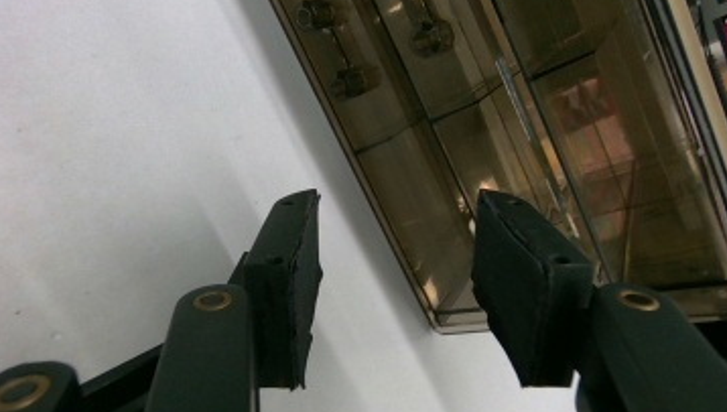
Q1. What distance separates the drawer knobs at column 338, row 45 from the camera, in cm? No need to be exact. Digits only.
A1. 15

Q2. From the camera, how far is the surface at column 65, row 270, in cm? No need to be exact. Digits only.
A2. 9

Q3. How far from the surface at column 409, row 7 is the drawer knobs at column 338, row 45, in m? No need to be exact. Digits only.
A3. 0.03

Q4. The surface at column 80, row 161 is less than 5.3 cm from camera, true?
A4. no

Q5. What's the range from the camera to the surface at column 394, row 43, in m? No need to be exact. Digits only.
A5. 0.14

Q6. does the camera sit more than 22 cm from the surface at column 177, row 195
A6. no

